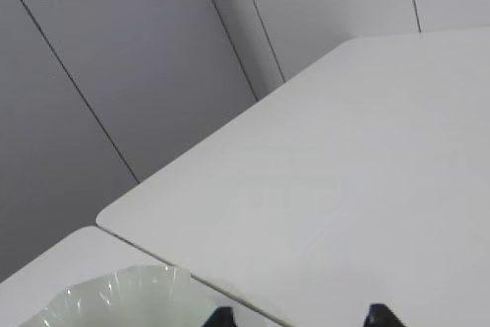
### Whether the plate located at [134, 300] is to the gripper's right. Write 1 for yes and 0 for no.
0

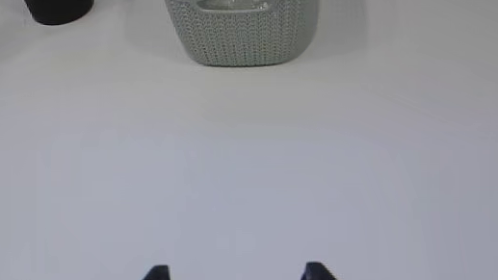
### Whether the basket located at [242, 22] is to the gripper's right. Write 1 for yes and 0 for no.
1

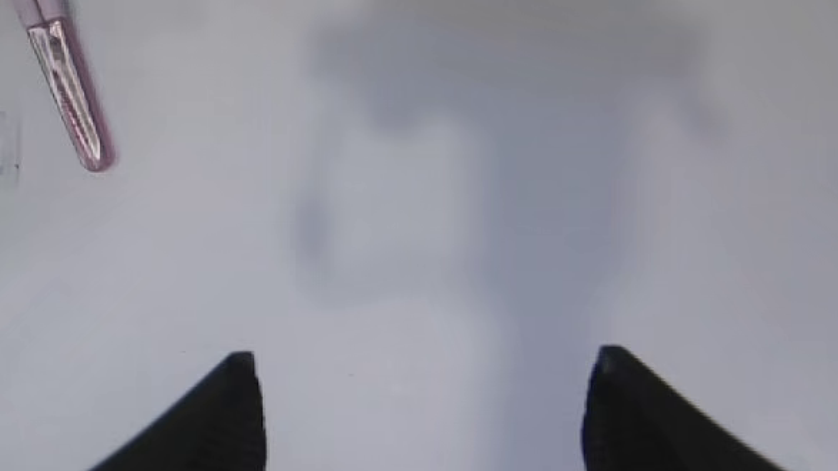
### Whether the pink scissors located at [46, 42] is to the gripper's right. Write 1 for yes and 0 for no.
0

